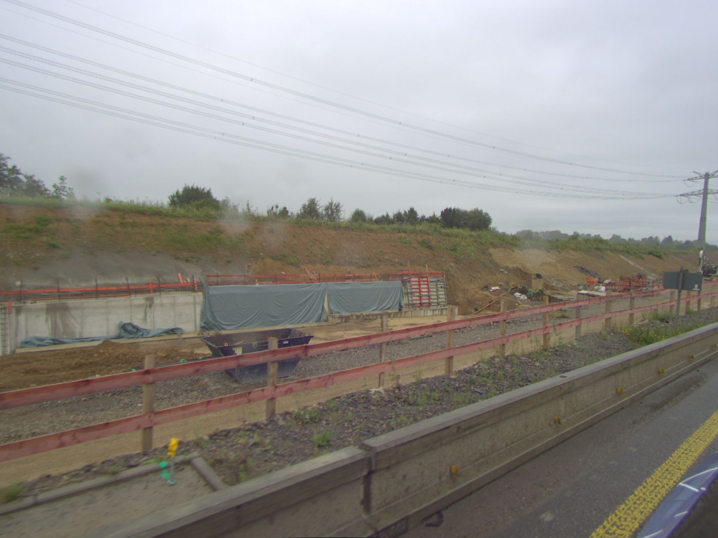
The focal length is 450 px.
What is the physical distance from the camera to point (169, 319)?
27.5m

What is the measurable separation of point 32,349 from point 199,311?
30.7 feet

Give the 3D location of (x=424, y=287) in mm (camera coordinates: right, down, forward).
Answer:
(6271, 1708, 43426)

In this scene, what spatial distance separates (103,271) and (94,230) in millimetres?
4596

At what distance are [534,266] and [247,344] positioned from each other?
54.3 meters

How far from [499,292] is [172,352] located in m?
36.5

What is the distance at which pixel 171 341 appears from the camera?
79.8 feet

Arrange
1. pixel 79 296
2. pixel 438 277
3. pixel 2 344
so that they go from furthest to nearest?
pixel 438 277, pixel 79 296, pixel 2 344

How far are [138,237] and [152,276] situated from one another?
4606mm

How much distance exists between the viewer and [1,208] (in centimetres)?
2871

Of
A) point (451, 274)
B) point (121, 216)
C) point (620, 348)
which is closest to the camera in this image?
point (620, 348)

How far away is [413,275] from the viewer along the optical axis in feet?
140

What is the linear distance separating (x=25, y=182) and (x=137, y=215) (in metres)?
18.6

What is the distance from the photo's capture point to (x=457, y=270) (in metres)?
51.1

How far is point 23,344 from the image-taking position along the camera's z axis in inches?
884

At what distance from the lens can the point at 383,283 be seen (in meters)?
40.1

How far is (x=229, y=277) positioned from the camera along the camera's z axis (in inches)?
1286

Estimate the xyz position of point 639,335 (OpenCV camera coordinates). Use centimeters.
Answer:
(481, 110, 793)

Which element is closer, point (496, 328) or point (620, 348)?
point (620, 348)

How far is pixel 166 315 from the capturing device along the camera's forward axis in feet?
90.0

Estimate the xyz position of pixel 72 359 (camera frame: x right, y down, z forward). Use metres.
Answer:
(-12.29, 3.76, 18.56)

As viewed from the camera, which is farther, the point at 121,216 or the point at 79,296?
the point at 121,216

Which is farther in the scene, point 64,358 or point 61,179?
point 61,179
